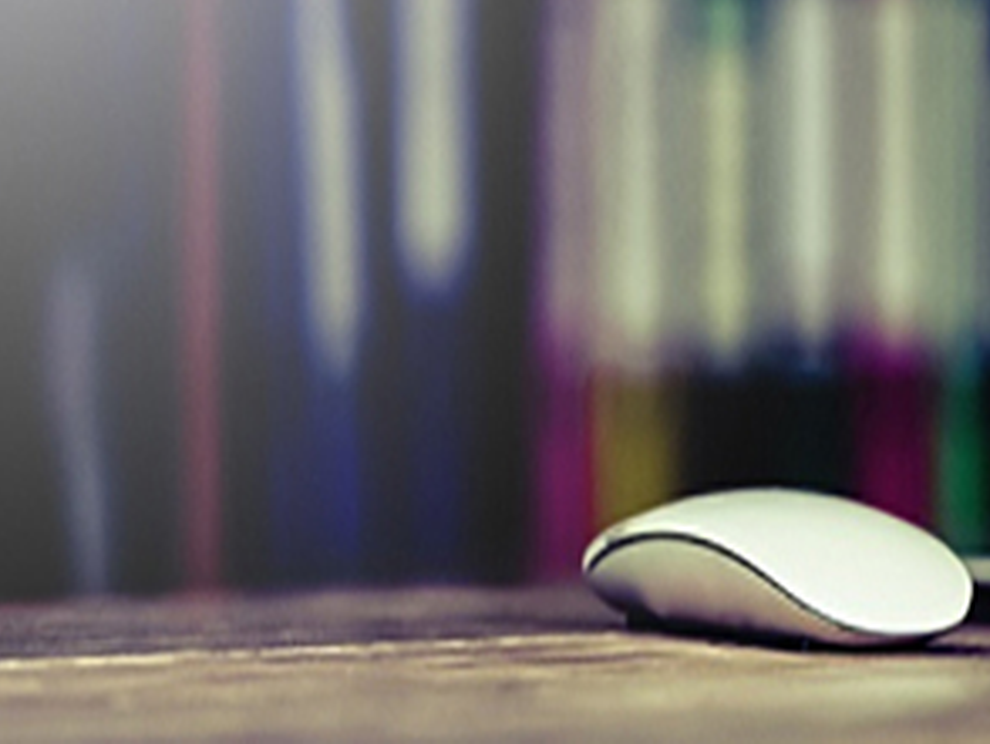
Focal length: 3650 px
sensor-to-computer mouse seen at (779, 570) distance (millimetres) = 954
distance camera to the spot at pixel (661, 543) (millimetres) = 992
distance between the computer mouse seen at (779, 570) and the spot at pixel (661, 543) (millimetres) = 51
